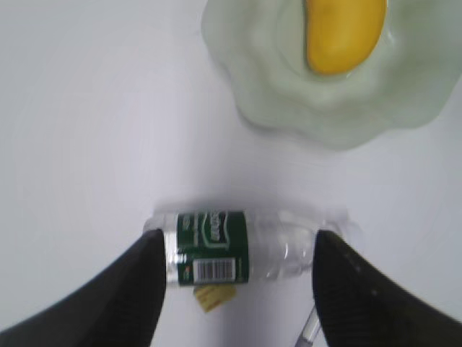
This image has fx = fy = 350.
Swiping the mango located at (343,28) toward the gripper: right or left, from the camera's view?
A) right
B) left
B
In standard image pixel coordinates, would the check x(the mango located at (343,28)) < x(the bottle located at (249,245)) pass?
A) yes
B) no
B
